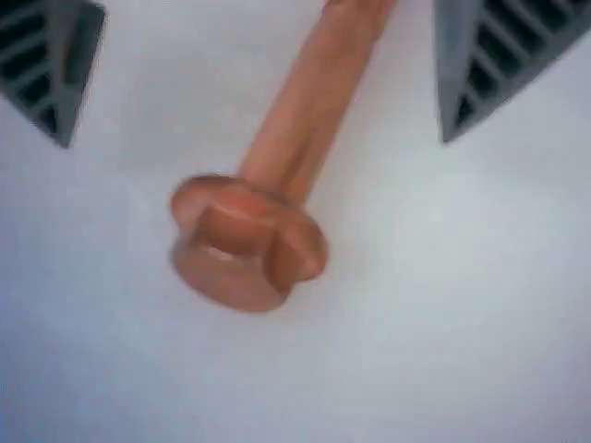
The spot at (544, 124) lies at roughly four inches from the camera.
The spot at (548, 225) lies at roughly five inches from the camera.
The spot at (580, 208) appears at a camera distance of five inches.
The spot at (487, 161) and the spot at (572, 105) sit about one inch from each other.
